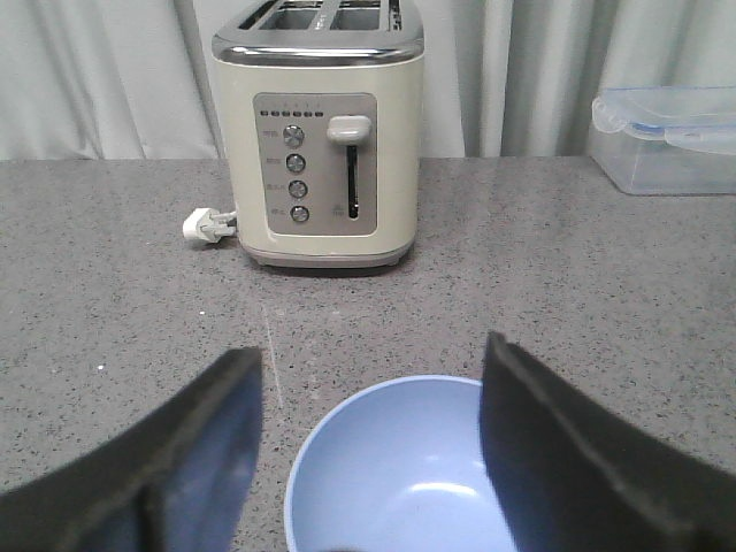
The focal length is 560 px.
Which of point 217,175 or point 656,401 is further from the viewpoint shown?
point 217,175

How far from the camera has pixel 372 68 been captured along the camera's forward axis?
36.7 cm

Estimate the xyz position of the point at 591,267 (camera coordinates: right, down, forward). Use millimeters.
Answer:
(185, 14, 471)

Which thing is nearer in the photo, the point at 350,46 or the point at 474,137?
the point at 350,46

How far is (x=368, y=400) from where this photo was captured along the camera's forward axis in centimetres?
28.2

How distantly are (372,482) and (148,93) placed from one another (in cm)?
52.2

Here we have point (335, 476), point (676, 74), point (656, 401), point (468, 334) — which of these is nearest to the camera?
point (335, 476)

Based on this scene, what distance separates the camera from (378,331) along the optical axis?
0.405m

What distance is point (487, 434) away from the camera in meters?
0.112

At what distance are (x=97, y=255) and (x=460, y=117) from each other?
410mm

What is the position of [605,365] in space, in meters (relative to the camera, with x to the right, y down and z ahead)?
(0.156, 0.076, 0.374)

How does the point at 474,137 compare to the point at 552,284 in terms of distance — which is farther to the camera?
the point at 474,137

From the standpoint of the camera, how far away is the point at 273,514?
0.952ft

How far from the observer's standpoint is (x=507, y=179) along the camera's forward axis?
613 mm

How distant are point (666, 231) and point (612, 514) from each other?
1.674ft

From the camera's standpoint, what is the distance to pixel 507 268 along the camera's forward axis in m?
0.471

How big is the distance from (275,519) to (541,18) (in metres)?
0.562

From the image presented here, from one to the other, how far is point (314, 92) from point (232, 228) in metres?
0.174

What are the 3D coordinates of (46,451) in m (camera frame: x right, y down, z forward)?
(-0.183, 0.114, 0.323)

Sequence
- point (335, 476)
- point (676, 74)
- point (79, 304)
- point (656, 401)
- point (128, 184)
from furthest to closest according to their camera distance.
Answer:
point (676, 74)
point (128, 184)
point (79, 304)
point (656, 401)
point (335, 476)

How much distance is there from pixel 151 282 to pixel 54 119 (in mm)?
323

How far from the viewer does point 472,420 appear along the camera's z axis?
0.949 ft

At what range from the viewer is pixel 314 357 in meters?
0.384
